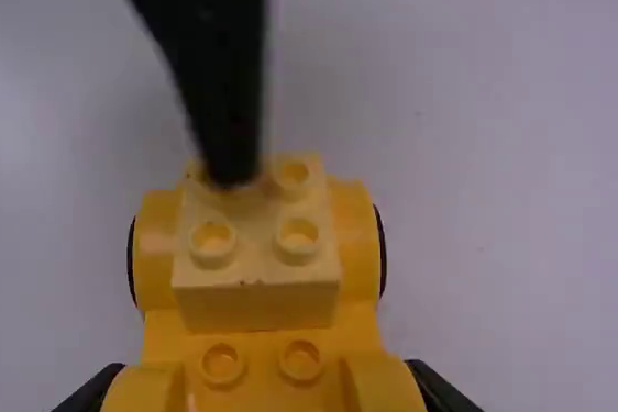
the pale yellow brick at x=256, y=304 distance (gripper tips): 2.6 centimetres
